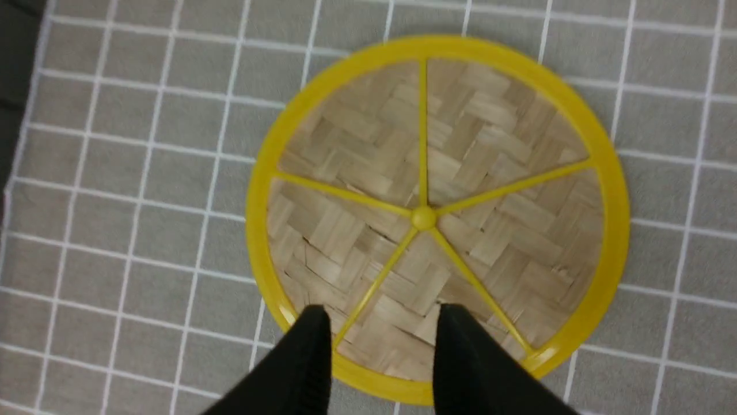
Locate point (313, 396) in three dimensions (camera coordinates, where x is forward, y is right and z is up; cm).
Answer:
(9.1, -1.0, -3.2)

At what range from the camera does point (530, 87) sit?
0.945 ft

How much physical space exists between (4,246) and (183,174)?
5.72 inches

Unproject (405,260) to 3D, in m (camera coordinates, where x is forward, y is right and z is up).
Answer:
(0.299, 0.020, -0.027)

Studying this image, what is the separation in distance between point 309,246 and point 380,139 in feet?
0.251

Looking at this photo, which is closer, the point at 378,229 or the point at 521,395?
the point at 521,395

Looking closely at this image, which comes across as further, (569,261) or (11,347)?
(11,347)

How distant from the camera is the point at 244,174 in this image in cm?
33.6

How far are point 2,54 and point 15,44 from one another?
0.013 m

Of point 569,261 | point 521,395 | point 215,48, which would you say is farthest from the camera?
point 215,48

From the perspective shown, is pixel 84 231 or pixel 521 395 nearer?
pixel 521 395

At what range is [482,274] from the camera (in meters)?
0.290

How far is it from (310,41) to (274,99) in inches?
1.73

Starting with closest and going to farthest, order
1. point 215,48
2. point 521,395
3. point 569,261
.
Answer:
point 521,395, point 569,261, point 215,48

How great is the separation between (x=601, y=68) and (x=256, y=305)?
9.99 inches

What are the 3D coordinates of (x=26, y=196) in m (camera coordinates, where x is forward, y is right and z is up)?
(0.365, -0.241, 0.012)

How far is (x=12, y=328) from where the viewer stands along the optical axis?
367 millimetres

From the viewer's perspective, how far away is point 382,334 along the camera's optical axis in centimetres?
30.1

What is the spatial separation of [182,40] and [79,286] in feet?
0.595

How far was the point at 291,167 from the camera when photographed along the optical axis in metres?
0.315

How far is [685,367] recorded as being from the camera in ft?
0.942

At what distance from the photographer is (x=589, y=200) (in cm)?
27.9

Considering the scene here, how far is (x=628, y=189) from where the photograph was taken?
29.6 centimetres
